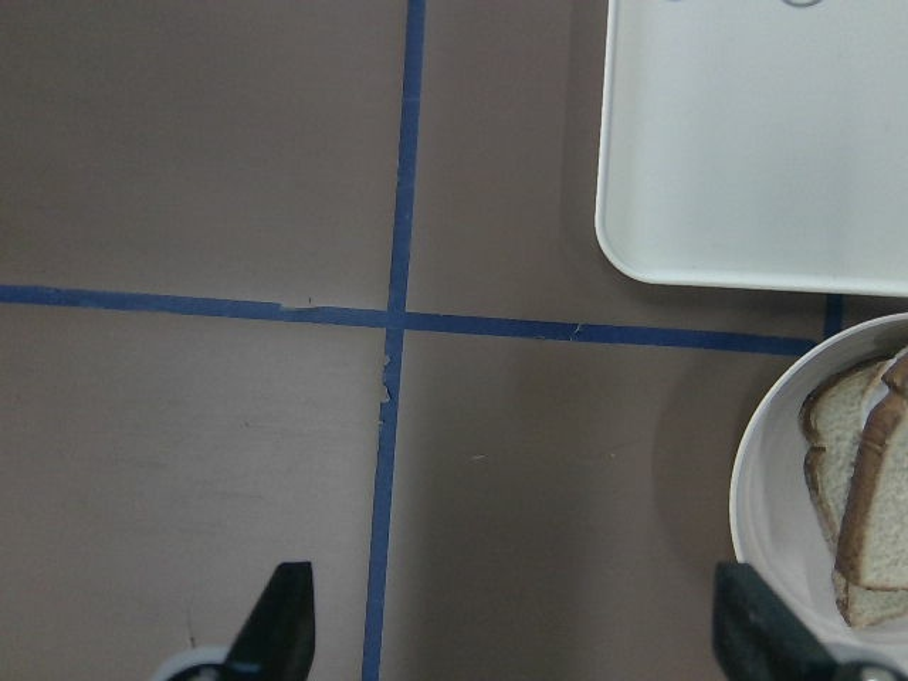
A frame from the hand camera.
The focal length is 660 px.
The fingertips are 0.206 m off the table.
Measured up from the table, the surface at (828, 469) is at 0.018 m.
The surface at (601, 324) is 0.000 m above the table.
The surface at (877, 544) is 0.032 m above the table.
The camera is 0.364 m above the table.
